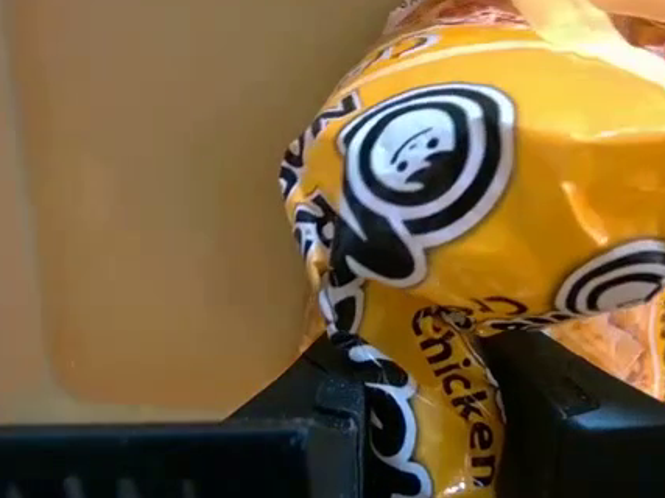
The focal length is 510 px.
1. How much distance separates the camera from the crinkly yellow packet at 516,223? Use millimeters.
62 mm.
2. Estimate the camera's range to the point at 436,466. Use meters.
0.075 m.
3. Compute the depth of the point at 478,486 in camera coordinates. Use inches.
3.0 in.
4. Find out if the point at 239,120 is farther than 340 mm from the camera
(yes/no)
No.
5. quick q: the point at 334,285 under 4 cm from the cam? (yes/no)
No.
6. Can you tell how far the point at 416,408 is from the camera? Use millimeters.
74 mm.
